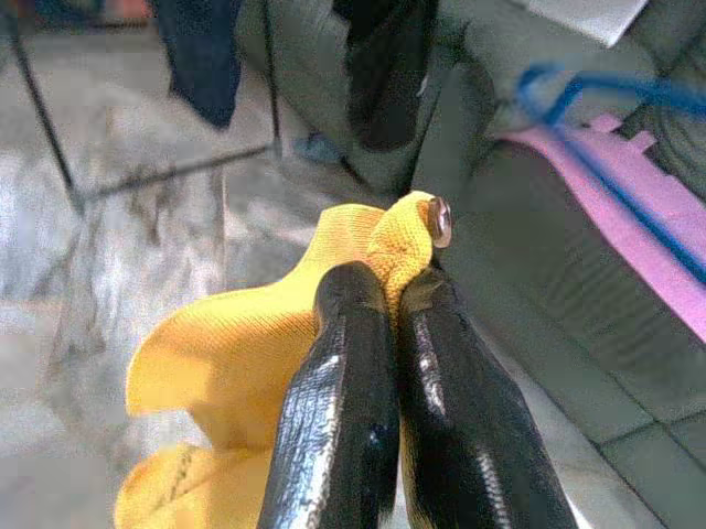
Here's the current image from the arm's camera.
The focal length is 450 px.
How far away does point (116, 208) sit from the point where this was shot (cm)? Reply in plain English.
Maybe 103.6cm.
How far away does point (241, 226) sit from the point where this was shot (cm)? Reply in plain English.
Maybe 110.5cm.
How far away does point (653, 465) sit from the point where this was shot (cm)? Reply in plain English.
Maybe 82.0cm.
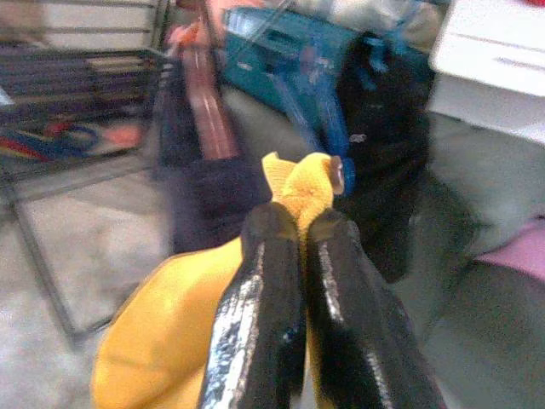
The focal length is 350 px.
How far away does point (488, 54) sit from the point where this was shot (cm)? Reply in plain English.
Maybe 78.8cm.
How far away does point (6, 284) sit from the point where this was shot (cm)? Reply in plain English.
Maybe 91.8cm.
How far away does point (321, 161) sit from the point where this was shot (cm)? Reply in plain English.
Maybe 9.9cm.
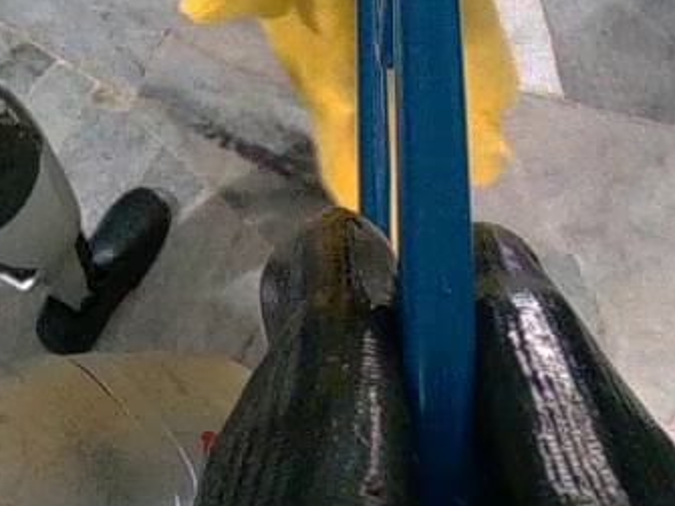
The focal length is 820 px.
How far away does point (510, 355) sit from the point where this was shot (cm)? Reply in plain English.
Maybe 6.6cm.
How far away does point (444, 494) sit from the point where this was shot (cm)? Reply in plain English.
Maybe 6.6cm.
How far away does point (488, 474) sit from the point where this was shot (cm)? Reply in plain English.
Maybe 6.5cm.
